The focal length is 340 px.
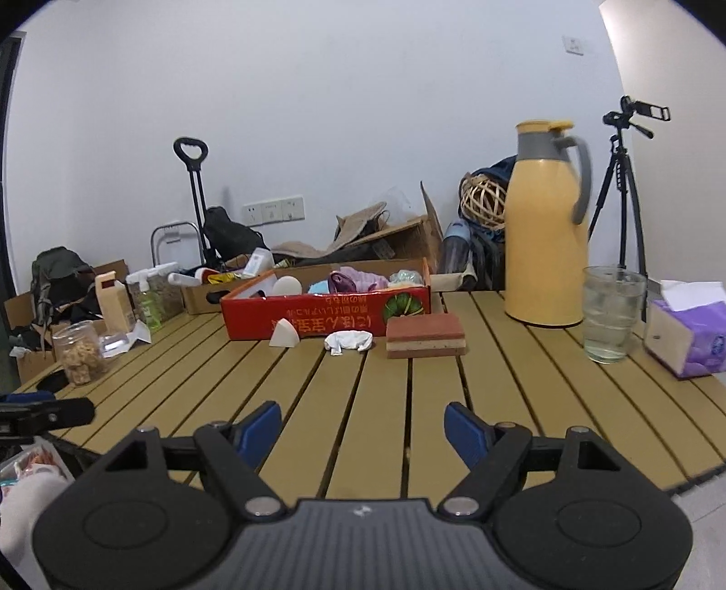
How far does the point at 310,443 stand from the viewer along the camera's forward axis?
0.28m

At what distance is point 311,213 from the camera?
1.21 meters

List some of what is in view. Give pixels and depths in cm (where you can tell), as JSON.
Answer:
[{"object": "red cardboard box", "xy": [317, 320], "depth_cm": 48.8}, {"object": "white wedge sponge", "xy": [283, 339], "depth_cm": 48.0}, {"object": "white ball", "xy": [286, 287]}, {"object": "yellow thermos", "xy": [544, 222], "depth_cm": 40.6}, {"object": "crumpled white cloth", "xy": [348, 341], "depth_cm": 46.3}, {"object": "brown sponge block", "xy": [425, 336], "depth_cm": 40.2}]

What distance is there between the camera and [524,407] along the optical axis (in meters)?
0.29

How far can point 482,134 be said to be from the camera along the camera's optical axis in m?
1.01

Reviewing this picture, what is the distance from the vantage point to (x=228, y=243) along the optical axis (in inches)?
40.68

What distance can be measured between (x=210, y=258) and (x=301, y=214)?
15.03 inches

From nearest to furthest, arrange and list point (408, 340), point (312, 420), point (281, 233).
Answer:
point (312, 420) → point (408, 340) → point (281, 233)

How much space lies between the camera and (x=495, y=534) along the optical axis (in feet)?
0.15

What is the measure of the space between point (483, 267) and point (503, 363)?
1.091ft

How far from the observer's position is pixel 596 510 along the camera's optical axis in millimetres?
46

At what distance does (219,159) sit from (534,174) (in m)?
1.21

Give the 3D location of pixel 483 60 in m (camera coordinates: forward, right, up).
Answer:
(0.903, 0.447, 1.000)

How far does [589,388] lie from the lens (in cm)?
29.6

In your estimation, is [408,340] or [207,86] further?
[207,86]

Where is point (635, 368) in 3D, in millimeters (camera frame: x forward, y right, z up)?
(309, 328, -48)

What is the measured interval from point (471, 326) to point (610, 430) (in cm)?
27.4

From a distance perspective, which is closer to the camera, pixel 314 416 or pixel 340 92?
pixel 314 416
